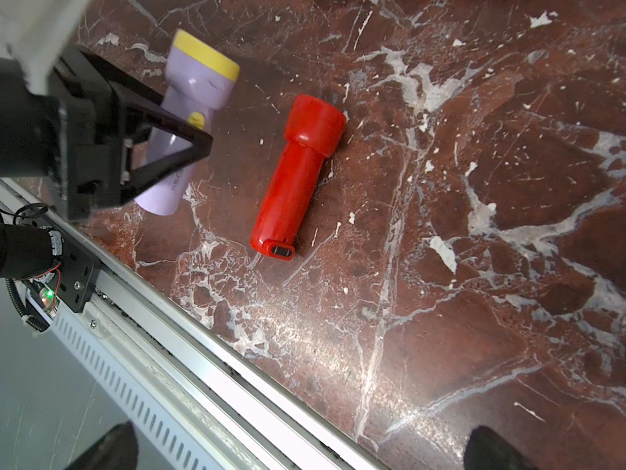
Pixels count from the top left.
In a straight line, how far is the plain red flashlight at pixel (316, 123) from the fingertips (metres)? Number only.
=> 0.21
